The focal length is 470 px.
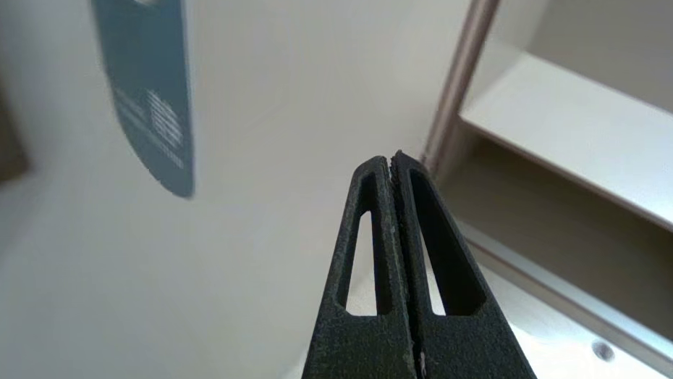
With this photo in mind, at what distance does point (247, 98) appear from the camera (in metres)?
0.457

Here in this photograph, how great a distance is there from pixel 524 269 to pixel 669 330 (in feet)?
1.277

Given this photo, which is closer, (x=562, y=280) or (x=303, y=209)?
(x=303, y=209)

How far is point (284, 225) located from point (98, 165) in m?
0.336

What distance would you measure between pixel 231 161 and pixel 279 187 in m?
0.119

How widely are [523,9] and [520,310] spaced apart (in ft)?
2.397

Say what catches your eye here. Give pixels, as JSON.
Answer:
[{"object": "teal hanger sign", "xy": [147, 77]}]

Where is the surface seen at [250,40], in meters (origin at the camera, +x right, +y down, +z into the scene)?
(-0.076, -0.131, 0.419)

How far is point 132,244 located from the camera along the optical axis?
42.1 cm

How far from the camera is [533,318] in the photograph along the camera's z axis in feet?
3.888

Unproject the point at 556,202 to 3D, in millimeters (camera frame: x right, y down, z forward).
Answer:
(681, 40, 1434)

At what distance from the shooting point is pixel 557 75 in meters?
1.226

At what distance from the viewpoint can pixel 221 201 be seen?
0.502 meters

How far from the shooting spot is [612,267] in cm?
129.8

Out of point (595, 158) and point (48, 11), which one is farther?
point (595, 158)

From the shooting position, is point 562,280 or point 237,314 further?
point 562,280

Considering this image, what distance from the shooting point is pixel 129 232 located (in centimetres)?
41.0

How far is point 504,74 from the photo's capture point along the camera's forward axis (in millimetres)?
1209
